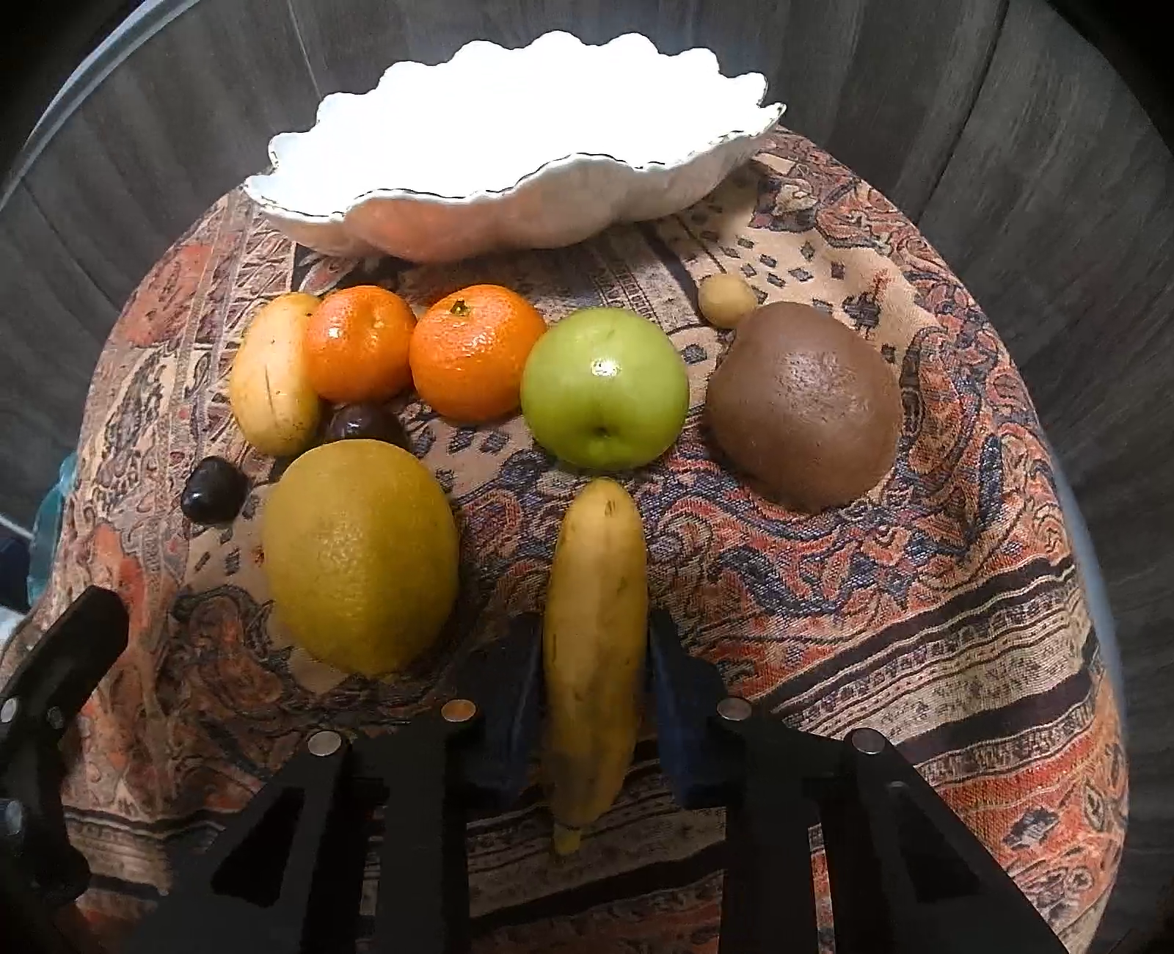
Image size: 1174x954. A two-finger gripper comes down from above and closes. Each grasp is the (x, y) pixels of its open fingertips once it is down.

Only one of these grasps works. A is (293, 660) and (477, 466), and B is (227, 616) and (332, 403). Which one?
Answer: A

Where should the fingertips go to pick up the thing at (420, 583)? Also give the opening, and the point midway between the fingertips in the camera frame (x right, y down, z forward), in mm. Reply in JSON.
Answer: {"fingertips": [[325, 696], [445, 443]], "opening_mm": 82, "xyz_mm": [-60, 18, 115]}

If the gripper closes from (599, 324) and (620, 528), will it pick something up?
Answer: Yes

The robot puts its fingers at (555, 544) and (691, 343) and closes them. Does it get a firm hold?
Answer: No

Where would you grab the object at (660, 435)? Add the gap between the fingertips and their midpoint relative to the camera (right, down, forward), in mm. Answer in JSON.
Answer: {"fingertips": [[528, 346], [623, 528]], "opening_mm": 73, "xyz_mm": [-7, -24, 138]}

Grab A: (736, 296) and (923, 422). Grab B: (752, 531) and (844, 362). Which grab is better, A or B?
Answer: B

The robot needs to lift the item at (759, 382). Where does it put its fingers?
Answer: [[688, 354], [903, 495]]

